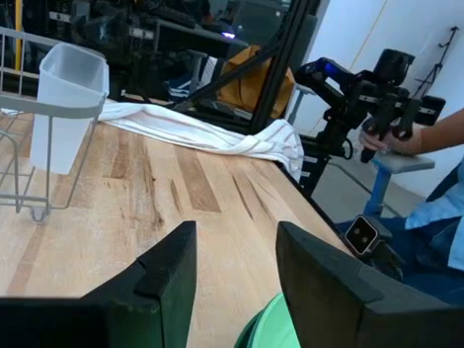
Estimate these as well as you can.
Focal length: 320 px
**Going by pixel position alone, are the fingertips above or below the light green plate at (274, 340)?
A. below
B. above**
B. above

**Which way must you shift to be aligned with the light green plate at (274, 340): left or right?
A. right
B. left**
A. right

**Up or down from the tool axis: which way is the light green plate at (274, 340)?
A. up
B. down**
B. down

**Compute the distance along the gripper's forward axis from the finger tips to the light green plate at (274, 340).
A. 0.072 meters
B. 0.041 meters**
A. 0.072 meters

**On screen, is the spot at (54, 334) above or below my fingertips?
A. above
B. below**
B. below

